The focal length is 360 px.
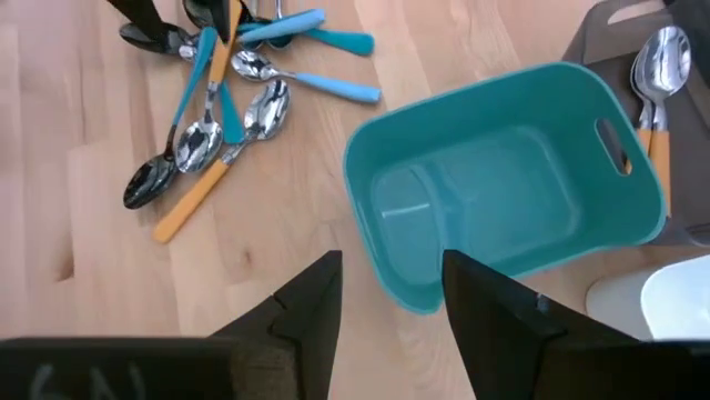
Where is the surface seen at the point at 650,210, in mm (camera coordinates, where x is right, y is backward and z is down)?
(204, -247, 5)

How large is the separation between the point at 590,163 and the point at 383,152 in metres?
0.171

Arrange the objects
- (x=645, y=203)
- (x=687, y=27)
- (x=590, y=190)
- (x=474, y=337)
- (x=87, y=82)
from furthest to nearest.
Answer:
(x=87, y=82) > (x=687, y=27) > (x=590, y=190) > (x=645, y=203) > (x=474, y=337)

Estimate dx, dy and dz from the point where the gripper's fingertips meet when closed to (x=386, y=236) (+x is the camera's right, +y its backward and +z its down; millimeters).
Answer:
(17, -215, 11)

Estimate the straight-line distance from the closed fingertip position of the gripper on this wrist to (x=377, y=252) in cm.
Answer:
16.6

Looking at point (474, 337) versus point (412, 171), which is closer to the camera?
point (474, 337)

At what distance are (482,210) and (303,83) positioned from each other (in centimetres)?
21.5

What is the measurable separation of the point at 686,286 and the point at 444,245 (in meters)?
0.163

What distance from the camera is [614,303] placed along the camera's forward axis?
262 mm

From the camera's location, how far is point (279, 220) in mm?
337

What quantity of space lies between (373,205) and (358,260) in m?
0.052

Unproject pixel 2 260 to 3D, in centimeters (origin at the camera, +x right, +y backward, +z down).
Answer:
(-34.1, -34.5, 5.5)

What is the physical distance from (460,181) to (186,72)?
0.304m

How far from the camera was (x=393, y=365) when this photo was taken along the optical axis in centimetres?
30.4

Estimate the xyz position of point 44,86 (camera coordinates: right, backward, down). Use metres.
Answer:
(-0.338, -0.387, -0.127)

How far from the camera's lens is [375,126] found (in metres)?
0.272

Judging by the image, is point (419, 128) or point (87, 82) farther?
point (87, 82)

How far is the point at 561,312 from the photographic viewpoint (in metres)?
0.067

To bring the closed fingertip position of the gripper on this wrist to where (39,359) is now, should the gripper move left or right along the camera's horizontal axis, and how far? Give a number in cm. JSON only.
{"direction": "left", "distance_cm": 4.2}

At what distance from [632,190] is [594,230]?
0.148 feet

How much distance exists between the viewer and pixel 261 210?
13.41 inches

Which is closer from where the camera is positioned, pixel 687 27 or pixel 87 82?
pixel 687 27

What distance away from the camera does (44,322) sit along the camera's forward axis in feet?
1.078

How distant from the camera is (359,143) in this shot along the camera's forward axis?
0.274m

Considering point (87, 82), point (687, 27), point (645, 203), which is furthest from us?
point (87, 82)

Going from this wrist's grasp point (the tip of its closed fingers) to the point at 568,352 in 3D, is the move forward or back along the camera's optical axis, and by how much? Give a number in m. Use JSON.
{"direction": "back", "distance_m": 0.056}

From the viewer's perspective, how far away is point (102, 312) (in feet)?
1.074
